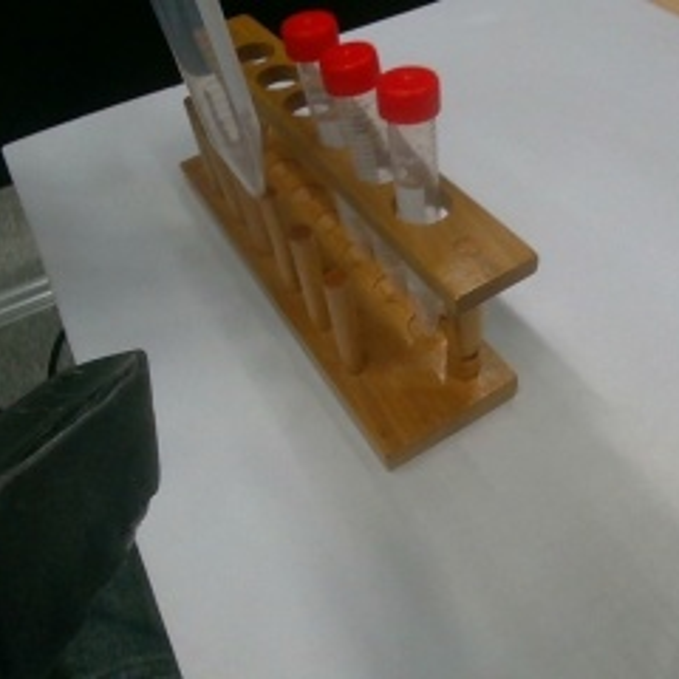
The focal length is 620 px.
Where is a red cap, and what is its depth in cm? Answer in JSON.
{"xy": [349, 63], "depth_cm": 20.6}
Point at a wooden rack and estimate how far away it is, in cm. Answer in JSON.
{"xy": [420, 377], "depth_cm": 26.5}
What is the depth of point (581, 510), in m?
0.239
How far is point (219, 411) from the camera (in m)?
0.278
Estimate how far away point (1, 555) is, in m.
0.056
